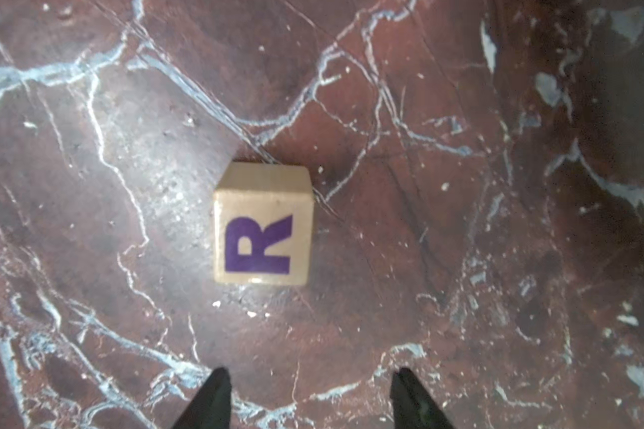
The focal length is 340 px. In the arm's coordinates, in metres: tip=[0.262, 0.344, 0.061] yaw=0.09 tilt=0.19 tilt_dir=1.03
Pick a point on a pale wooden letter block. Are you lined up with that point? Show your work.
Pale wooden letter block: pixel (263, 194)
Spot straight below the gripper: (299, 283)
Error right in the image: about -0.013 m
Error up in the image: about 0.046 m
Image right, in the arm's axes = (cos(yaw), sin(yaw)) = (cos(0.09), sin(0.09)) = (0.996, 0.090)
Image up, in the arm's axes = (-sin(yaw), cos(yaw)) = (-0.090, 0.996)
Move = error right * image right + error up * image up = -0.013 * (0.996, 0.090) + 0.046 * (-0.090, 0.996) = (-0.017, 0.045) m
New position = tip + move = (0.262, 0.344) + (-0.017, 0.045) = (0.245, 0.389) m
Distance to move = sqrt((-0.017)^2 + 0.045^2) = 0.048 m
Lined up (within 0.02 m)? 0.048 >= 0.02, so no
